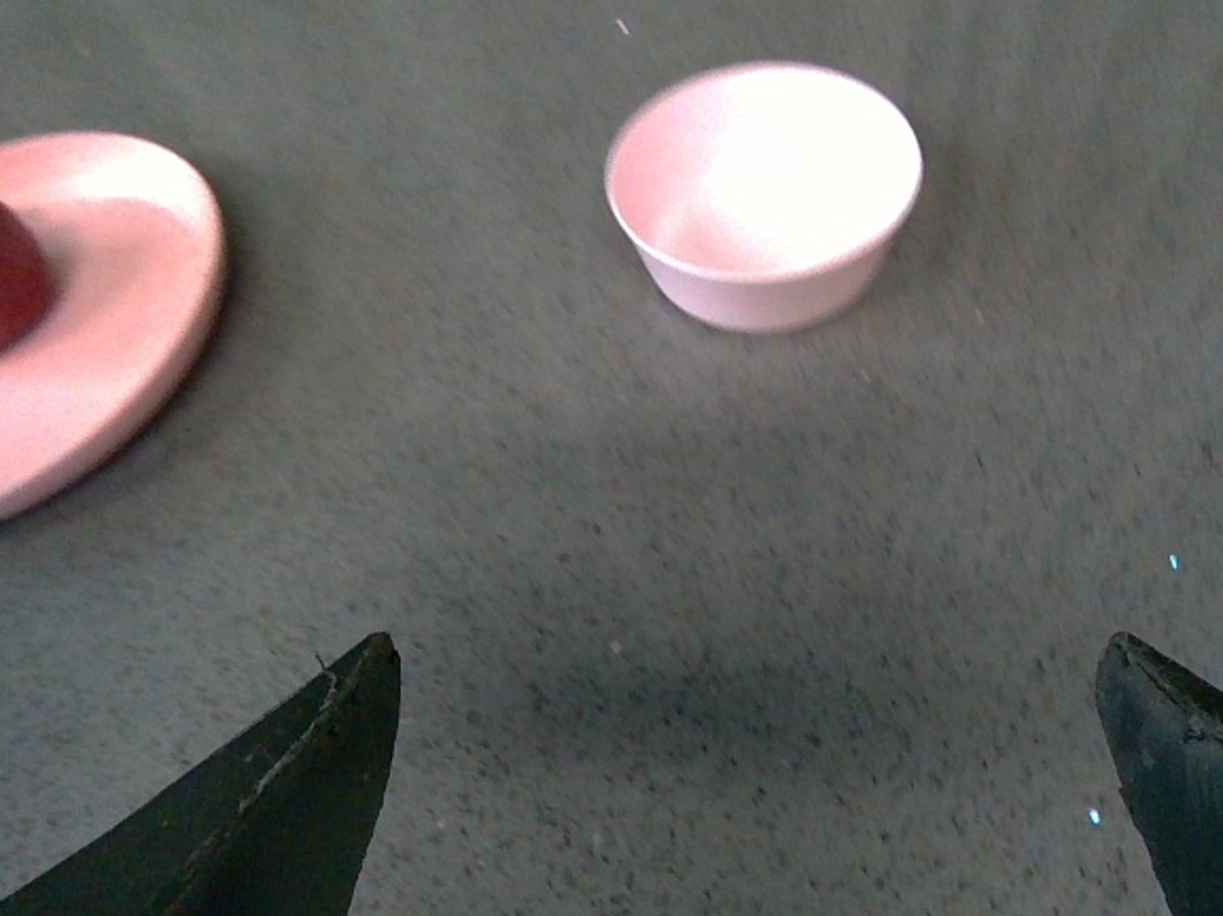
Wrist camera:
Teleop here, how wide is the bowl at [759, 181] so I can set the jaws?
Roughly 119 millimetres
I'd like the distance from the camera to the apple at [26, 276].
Roughly 371 millimetres
